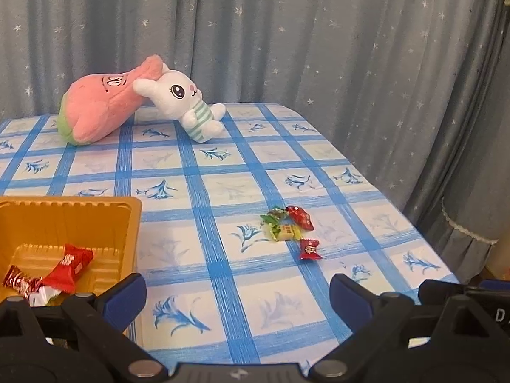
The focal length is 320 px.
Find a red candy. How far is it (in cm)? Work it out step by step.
Pixel: (297, 214)
Opposite edges: (289, 206), (313, 230)
Span in pixels = √((313 - 289)² + (230 - 206)²) = 34 px
Actual span ≈ 5.0 cm
Distance = focal length × actual span / span in pixels = 320 × 5.0 / 34 = 47.1 cm
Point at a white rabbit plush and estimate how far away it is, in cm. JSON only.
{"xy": [174, 95], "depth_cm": 55.2}
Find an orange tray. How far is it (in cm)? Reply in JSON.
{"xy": [24, 231], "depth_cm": 35.4}
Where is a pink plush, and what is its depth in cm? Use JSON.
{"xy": [97, 102], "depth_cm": 53.2}
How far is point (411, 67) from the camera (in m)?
0.973
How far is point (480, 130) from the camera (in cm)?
101.4
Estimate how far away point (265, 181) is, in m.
0.550
